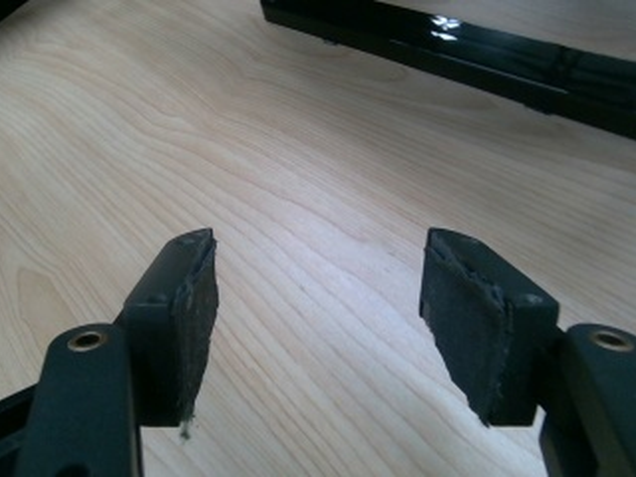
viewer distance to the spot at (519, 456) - 14.1 cm
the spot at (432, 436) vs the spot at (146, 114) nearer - the spot at (432, 436)
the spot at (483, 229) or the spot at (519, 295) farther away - the spot at (483, 229)
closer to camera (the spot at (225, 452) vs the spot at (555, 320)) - the spot at (555, 320)
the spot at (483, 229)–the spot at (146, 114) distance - 22.1 cm
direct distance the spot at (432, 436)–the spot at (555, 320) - 9.5 cm
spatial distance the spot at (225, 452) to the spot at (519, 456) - 10.1 cm
